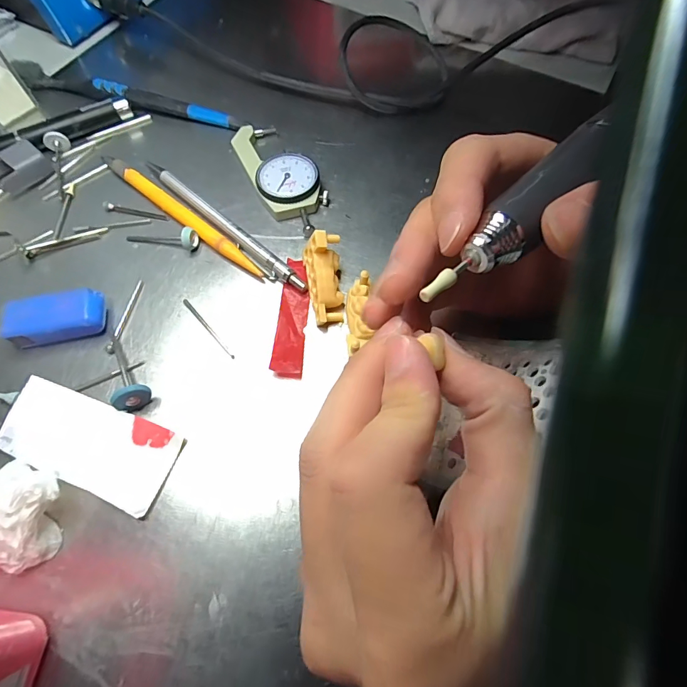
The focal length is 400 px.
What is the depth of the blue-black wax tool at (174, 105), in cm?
27.5
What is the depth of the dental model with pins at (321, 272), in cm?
21.2
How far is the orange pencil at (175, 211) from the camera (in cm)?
23.6
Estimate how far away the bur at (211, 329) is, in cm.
20.9
